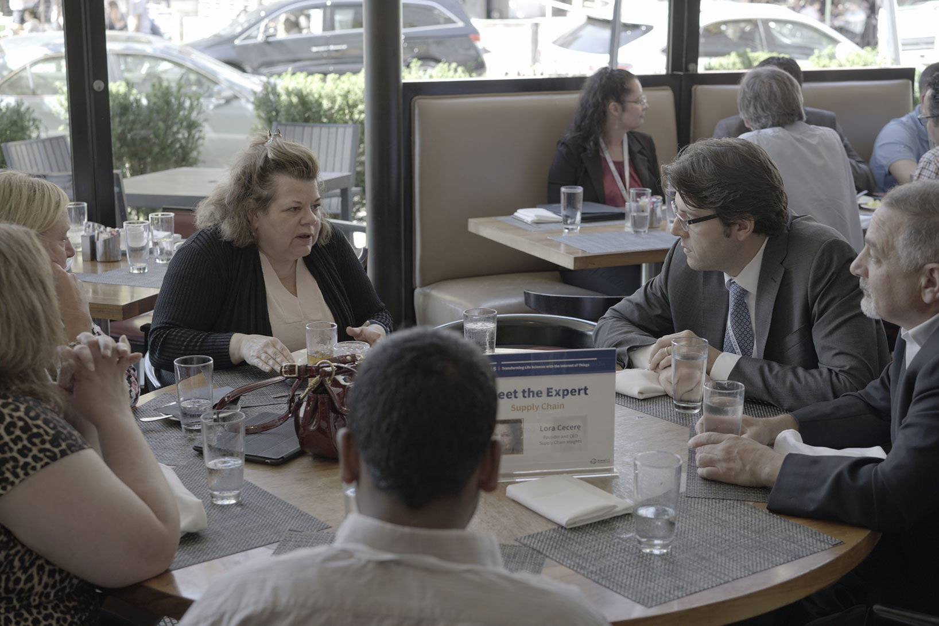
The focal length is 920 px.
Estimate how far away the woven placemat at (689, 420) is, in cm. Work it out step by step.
Endpoints: (615, 402), (784, 411)
Real size: about 36.6 cm
Size in pixels = sqrt((784 - 615)^2 + (411 - 402)^2) = 169 px
Depth = focal length * real size / size in pixels = 920 * 36.6 / 169 = 199.2 cm
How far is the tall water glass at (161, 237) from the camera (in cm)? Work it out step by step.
Endpoints: (161, 212), (161, 263)
Real size: about 21.4 cm
Size in pixels = 263 - 212 = 51 px
Depth = focal length * real size / size in pixels = 920 * 21.4 / 51 = 386.0 cm
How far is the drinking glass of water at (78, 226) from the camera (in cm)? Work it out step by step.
Endpoints: (76, 201), (76, 250)
Real size: about 20.8 cm
Size in pixels = 250 - 201 = 49 px
Depth = focal length * real size / size in pixels = 920 * 20.8 / 49 = 390.5 cm
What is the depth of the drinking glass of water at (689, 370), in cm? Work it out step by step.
Endpoints: (689, 336), (689, 413)
Real size: about 15.9 cm
Size in pixels = 413 - 336 = 77 px
Depth = focal length * real size / size in pixels = 920 * 15.9 / 77 = 190.0 cm
